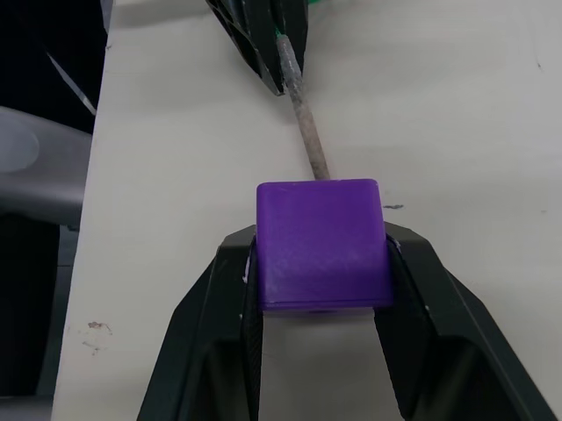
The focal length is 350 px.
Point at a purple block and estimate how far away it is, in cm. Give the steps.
Location: (320, 241)
Endpoints: (320, 180), (325, 308)
Size in the image = sqrt((325 - 320)^2 + (308 - 180)^2) = 128 px
True size: about 2.9 cm
Distance from the camera = focal length * true size / size in the image = 350 * 2.9 / 128 = 7.9 cm
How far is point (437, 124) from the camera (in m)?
0.12
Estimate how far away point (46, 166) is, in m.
0.26
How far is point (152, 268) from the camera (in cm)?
10.7
